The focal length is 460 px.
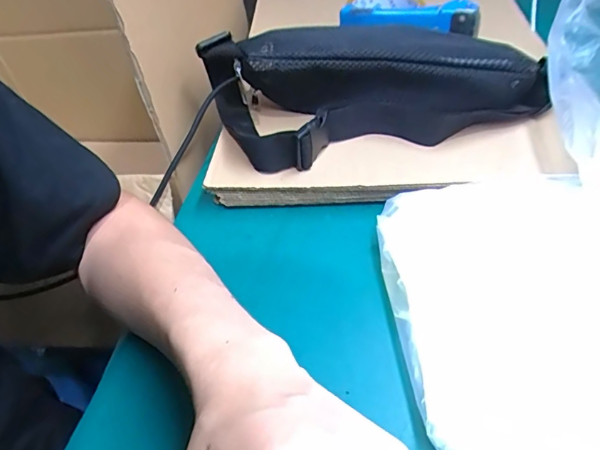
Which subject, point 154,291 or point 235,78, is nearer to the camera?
point 154,291

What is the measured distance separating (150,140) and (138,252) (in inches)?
25.30

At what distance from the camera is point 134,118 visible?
2.868 ft

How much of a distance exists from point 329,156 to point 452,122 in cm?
11.9

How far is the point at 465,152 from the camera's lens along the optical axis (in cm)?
43.2

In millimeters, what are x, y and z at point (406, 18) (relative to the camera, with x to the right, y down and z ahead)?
(119, -230, 512)

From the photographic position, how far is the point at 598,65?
443mm

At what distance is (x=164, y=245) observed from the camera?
0.309 metres

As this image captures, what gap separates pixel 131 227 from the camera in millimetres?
323

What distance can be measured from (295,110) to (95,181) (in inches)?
8.79

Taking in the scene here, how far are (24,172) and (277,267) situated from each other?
0.196 meters

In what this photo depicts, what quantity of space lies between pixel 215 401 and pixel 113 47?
772 mm

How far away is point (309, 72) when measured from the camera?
1.426 feet

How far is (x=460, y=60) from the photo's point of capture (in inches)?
17.14

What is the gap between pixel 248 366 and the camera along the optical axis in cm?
21.5

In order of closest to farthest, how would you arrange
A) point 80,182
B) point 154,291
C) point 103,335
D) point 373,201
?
1. point 154,291
2. point 80,182
3. point 373,201
4. point 103,335

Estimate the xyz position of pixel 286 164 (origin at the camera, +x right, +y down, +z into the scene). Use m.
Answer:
(-0.012, -0.055, 0.423)

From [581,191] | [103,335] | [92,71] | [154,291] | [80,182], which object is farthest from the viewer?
[92,71]

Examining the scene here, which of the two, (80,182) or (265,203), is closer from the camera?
(80,182)

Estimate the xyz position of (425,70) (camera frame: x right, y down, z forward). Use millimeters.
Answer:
(119, -146, 435)

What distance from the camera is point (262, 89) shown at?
0.472 meters

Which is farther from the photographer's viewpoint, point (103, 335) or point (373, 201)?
point (103, 335)

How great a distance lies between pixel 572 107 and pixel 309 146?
0.708 feet
